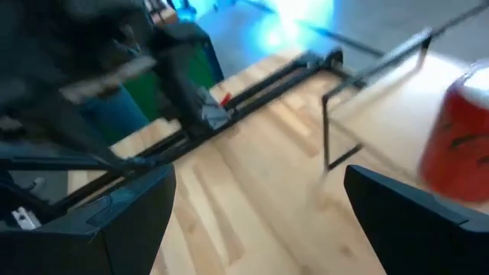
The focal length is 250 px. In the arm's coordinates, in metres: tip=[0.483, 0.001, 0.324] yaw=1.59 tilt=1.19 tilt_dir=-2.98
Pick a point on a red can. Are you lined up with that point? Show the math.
Red can: pixel (458, 141)
Where the gripper would land if lowered vertically: below the picture
Gap right in the picture ≈ 0.131 m
Gap up in the picture ≈ 0.068 m
Picture right, in the arm's axes = (cos(yaw), sin(yaw)) = (cos(1.59), sin(1.59)) = (-0.019, 1.000)
Picture up, in the arm's axes = (-sin(yaw), cos(yaw)) = (-1.000, -0.019)
Move = gap right × picture right + gap up × picture up = 0.131 × (-0.019, 1.000) + 0.068 × (-1.000, -0.019) = (-0.070, 0.130) m
Target = tip + move = (0.483, 0.001) + (-0.070, 0.130) = (0.413, 0.131) m
Distance to move = √((-0.070)² + 0.130²) = 0.148 m
Lined up (within 0.02 m)? 0.148 ≥ 0.02, so no
